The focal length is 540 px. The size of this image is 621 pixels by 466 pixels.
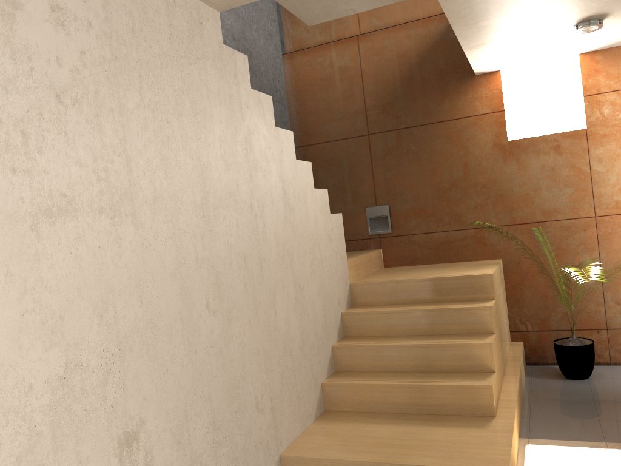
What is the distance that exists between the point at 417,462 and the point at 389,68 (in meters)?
3.50

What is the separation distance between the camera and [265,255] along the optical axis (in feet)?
9.63

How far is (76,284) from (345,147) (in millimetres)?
3705

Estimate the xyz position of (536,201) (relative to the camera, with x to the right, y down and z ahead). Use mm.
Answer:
(1893, -267, 4506)

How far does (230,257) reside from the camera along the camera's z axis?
103 inches

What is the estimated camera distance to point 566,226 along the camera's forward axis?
4431 mm

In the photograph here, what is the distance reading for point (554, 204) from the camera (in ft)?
14.6

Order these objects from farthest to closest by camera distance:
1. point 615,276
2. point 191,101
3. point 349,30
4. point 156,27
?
point 349,30 → point 615,276 → point 191,101 → point 156,27

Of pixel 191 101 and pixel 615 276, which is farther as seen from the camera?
pixel 615 276

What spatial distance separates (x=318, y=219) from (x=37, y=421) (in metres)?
2.37

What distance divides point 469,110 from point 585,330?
2.07 meters

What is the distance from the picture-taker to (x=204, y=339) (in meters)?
2.34

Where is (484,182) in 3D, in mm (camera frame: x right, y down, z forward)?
(1506, -434, 4662)

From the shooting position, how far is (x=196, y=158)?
95.4 inches

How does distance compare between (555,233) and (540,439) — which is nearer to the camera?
(540,439)

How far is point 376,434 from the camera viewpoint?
9.77 ft

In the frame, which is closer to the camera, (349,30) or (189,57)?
(189,57)

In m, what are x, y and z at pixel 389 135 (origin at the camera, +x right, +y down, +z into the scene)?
(0.73, -0.90, 4.97)

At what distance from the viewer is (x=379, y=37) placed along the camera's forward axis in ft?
16.2

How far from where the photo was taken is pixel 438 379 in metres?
3.25

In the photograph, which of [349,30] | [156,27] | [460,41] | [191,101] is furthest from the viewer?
[349,30]

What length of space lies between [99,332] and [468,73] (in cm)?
393

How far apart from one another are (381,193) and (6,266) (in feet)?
12.6
